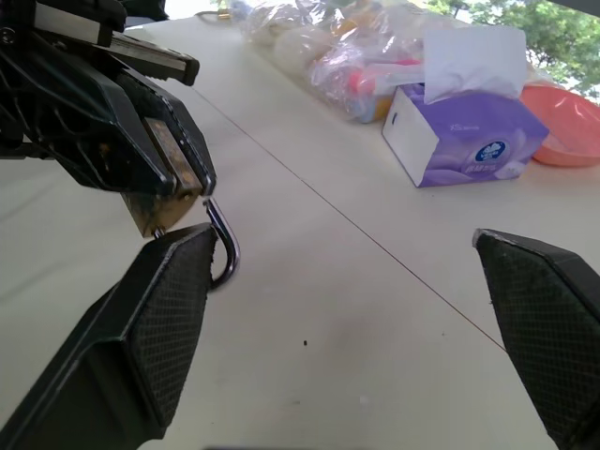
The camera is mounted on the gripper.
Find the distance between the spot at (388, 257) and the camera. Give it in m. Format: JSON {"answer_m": 0.308}
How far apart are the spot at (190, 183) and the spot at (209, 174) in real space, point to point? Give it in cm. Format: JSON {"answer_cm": 0.6}
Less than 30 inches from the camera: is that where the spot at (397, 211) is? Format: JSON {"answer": true}
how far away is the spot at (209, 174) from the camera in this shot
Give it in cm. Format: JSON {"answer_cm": 9.8}
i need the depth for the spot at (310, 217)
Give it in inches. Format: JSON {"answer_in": 13.2}
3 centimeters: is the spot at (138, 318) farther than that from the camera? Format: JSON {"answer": true}
